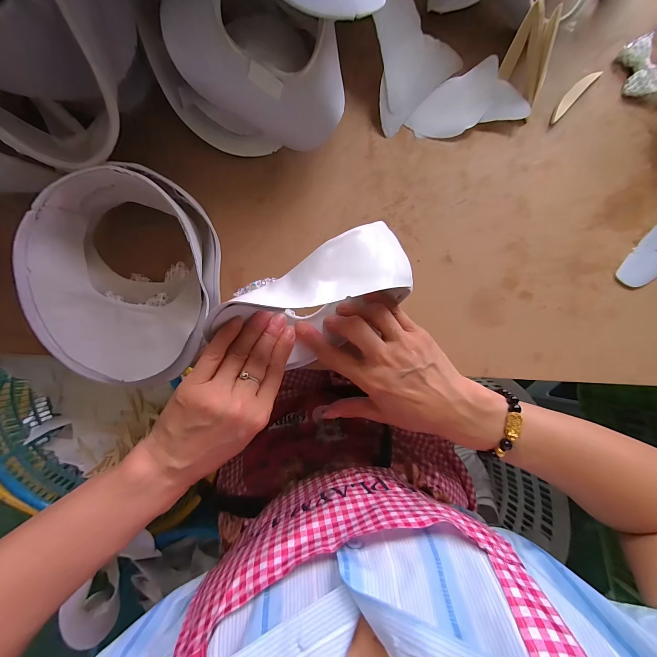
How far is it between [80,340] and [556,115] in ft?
1.586

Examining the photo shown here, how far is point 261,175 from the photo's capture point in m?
0.278

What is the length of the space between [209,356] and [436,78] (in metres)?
0.336

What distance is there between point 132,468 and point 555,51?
0.541m

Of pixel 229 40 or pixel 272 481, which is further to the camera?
pixel 272 481

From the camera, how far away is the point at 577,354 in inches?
11.42

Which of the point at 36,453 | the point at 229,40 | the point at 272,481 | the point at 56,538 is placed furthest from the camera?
the point at 36,453

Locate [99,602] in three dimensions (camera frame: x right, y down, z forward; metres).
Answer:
(-0.521, 0.625, 0.671)

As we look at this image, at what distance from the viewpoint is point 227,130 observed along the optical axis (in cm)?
26.8

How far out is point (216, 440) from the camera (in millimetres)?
208

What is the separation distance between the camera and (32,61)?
202 millimetres

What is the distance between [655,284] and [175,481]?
1.561 feet

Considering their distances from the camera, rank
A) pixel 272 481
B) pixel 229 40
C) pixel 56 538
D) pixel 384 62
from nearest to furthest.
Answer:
pixel 56 538, pixel 229 40, pixel 384 62, pixel 272 481

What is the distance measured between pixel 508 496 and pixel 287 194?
1.124 m

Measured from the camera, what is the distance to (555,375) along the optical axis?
0.936ft

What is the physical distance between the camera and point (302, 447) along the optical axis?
37.4 cm

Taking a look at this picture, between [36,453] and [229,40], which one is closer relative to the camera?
[229,40]

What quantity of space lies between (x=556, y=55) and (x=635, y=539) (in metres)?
0.454

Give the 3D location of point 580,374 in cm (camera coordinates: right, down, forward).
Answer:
(24.7, 4.5, 28.8)

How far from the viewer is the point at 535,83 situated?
0.921ft

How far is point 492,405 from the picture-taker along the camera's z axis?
233mm

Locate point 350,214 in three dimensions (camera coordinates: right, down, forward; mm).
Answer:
(21, -109, 281)

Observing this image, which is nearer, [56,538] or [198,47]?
[56,538]
